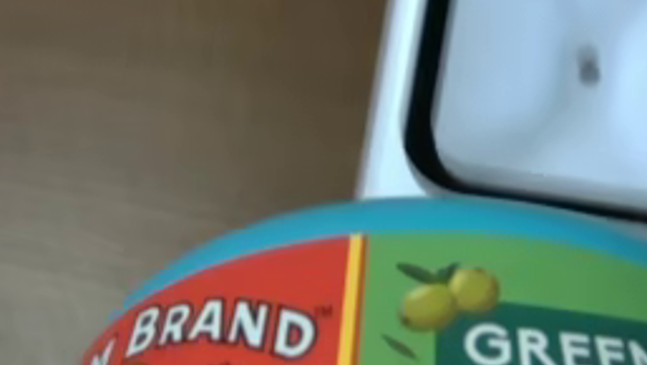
Query: the point at x=376, y=338 or the point at x=348, y=76 nearer to camera
Result: The point at x=376, y=338 is closest.
Query: When you look at this photo, can you tell me which of the two, the point at x=290, y=305 or the point at x=391, y=190, is positioned farther away from the camera that took it?
Result: The point at x=391, y=190.
Query: i need the depth for the point at x=431, y=343
Result: 6.2 centimetres.
Query: what is distance of the point at x=625, y=139 to the camera
Result: The camera is 16.3 centimetres from the point at x=625, y=139.
Query: Depth to the point at x=582, y=205, please.
Result: About 16.4 centimetres from the camera.
Query: How far off is the point at x=376, y=338 from the point at x=290, y=305?
Result: About 0.9 centimetres, straight-line.
Query: what's the real distance the point at x=625, y=139 to the point at x=431, y=343
Result: Close to 11.6 centimetres.
